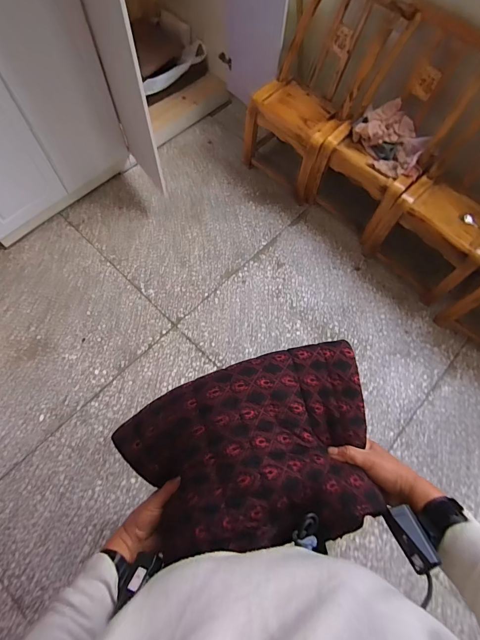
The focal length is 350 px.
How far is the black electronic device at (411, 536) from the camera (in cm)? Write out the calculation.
Edge pixels: (390, 507), (430, 571)
Actual size ~ 9.2 cm
Apparent size = sqrt((430 - 390)**2 + (571 - 507)**2) = 75 px
Depth = focal length * actual size / apparent size = 350 * 9.2 / 75 = 42.9 cm
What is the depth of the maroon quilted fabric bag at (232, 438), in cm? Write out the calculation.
Edge pixels: (115, 447), (363, 397)
Actual size ~ 36.0 cm
Apparent size = sqrt((363 - 115)**2 + (447 - 397)**2) = 253 px
Depth = focal length * actual size / apparent size = 350 * 36.0 / 253 = 49.8 cm
